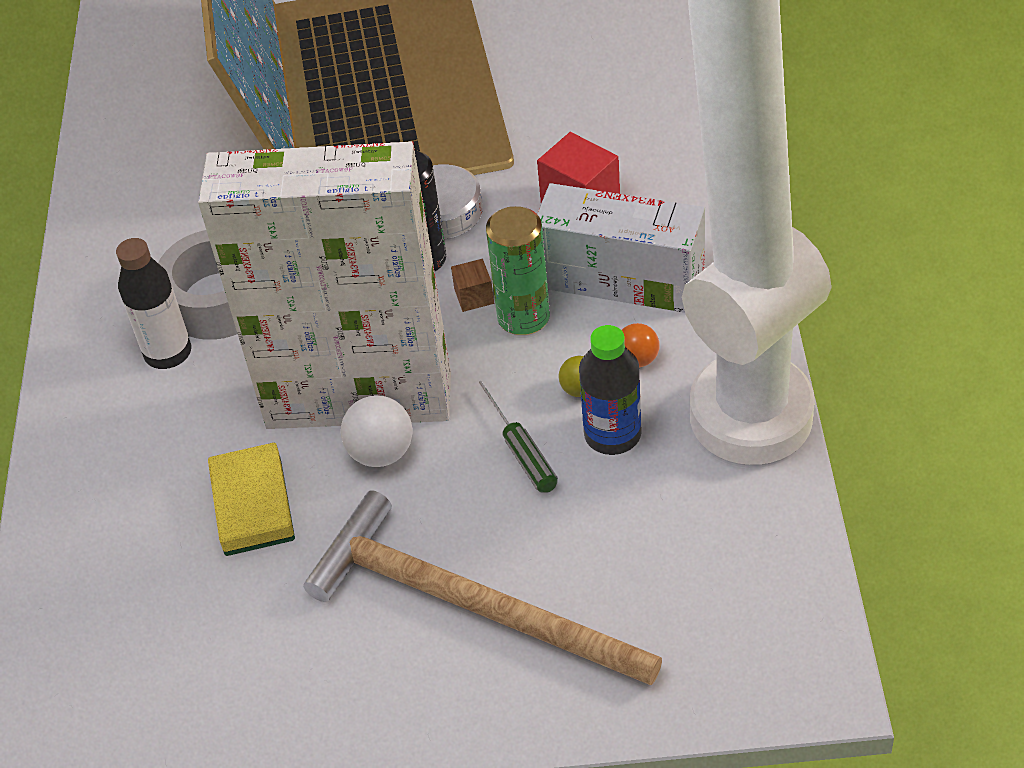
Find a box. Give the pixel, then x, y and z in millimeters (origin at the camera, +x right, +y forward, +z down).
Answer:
[621,246], at (106, 1680, -133)

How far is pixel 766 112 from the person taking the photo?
1331mm

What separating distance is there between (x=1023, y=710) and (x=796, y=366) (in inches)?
29.25

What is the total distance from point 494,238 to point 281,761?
518mm

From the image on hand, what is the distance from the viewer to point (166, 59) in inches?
80.63

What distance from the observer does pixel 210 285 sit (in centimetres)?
180.3

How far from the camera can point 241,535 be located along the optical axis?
1.564 m

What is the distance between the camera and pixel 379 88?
6.443ft

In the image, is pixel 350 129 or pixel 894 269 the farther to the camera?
pixel 894 269

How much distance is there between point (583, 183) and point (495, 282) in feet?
0.501

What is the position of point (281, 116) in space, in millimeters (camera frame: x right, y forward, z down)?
(-251, 1892, -292)

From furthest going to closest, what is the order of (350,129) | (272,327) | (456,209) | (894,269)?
(894,269) → (350,129) → (456,209) → (272,327)

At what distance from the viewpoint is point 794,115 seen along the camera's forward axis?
9.353 ft

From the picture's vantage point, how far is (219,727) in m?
1.467

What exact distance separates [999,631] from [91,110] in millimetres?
1286

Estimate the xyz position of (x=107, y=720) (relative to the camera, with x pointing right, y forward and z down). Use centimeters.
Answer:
(-34.5, 148.0, 28.7)

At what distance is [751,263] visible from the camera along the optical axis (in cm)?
143.4

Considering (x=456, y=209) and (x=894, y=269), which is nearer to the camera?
(x=456, y=209)
